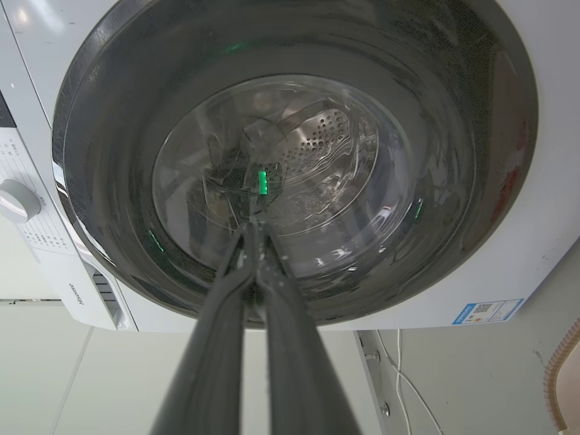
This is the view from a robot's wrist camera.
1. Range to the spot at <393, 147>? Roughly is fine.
0.33 m.
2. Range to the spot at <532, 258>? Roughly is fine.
0.49 m.
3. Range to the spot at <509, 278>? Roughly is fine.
0.51 m.
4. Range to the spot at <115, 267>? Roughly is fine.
0.35 m.
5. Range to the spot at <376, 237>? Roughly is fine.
0.42 m.
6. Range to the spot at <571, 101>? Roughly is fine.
0.34 m.
